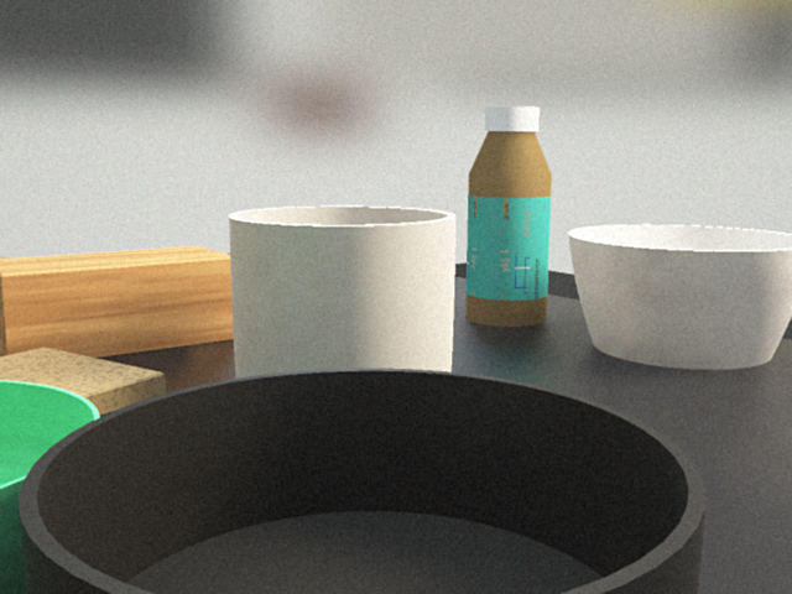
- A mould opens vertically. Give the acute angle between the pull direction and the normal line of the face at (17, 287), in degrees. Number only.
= 90
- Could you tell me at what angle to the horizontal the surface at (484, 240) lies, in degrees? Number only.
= 90
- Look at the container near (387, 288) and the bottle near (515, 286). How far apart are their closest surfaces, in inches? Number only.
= 3
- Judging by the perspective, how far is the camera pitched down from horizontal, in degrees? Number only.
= 10
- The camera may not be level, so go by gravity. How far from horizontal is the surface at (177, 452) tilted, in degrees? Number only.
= 90
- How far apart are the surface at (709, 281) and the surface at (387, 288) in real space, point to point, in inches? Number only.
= 6
